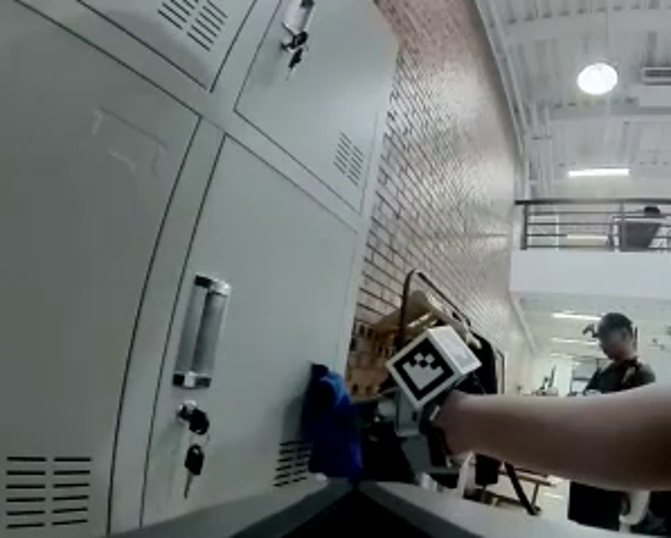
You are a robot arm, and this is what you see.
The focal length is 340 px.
Operator: What distance separates pixel 156,516 from the camera?
Robot: 0.25 m
Operator: What distance separates pixel 419,185 from the camera?
Robot: 1.96 m
Operator: What distance separates pixel 613,70 from the camera?
Robot: 3.36 m
Operator: What distance separates pixel 300,311 from the camera?
Robot: 0.42 m
